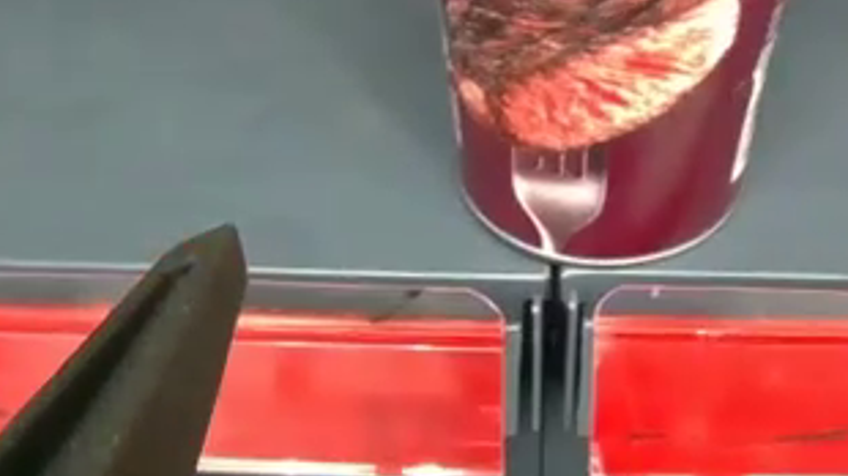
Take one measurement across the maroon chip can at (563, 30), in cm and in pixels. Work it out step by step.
Actual span ≈ 6.1 cm
Edge pixels: (444, 30), (775, 30)
Span in the image = 775 − 444 = 331 px
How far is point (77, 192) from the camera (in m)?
0.209
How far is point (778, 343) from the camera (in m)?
0.186
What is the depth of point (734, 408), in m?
0.192
